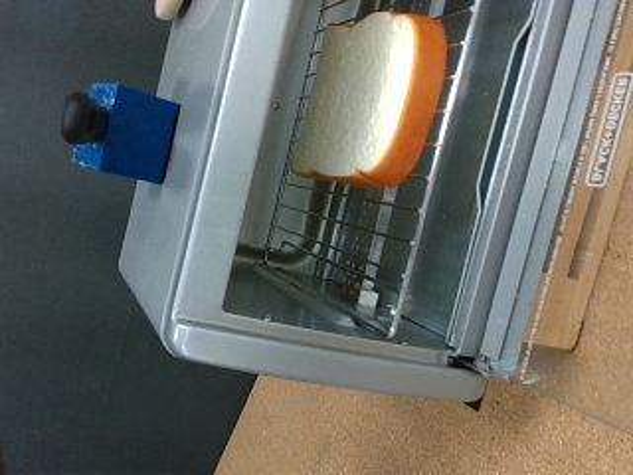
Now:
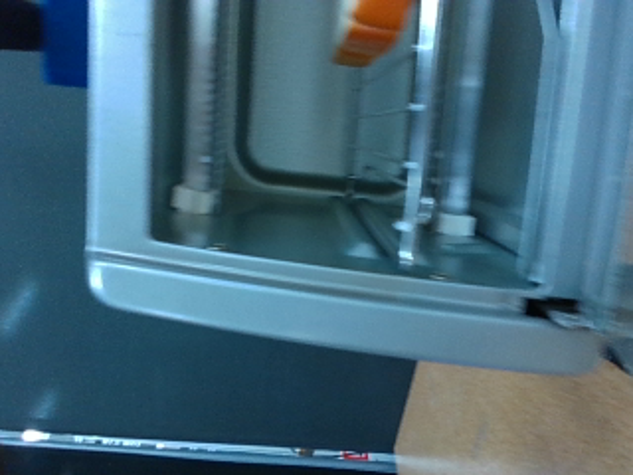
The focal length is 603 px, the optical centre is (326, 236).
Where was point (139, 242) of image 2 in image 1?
[215, 313]
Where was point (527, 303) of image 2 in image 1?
[451, 359]
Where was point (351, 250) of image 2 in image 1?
[338, 320]
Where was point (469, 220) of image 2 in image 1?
[376, 296]
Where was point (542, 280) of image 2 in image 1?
[456, 345]
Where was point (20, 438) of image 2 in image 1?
out of view
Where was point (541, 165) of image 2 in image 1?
[459, 278]
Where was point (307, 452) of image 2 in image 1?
out of view
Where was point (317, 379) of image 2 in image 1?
[151, 413]
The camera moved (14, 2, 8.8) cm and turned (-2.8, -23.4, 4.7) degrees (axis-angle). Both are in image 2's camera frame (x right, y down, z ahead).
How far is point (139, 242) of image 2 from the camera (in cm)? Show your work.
Same point in image 1: (215, 313)
Lens distortion: small
With the camera's turn undone = (215, 313) rotated by (2.8, 23.4, -4.7) degrees = (470, 282)
Disparity in x = 470 − 139 = 331 px
Pixels from centre = 470 − 326 = 144 px
Depth = (focal length × move right − pixels from centre × move ahead) / disparity = (603 × 14 − 144 × 8.8) / 331 = (8442 − 1267.2) / 331 = 7174.8 / 331 = 21.7 cm
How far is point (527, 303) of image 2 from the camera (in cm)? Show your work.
Same point in image 1: (451, 359)
Lens distortion: small
With the camera's turn undone = (451, 359) rotated by (2.8, 23.4, -4.7) degrees = (758, 325)
Disparity in x = 758 − 527 = 231 px
Pixels from centre = 758 − 326 = 432 px
Depth = (focal length × move right − pixels from centre × move ahead) / disparity = (603 × 14 − 432 × 8.8) / 231 = (8442 − 3801.6) / 231 = 4640.4 / 231 = 20.1 cm
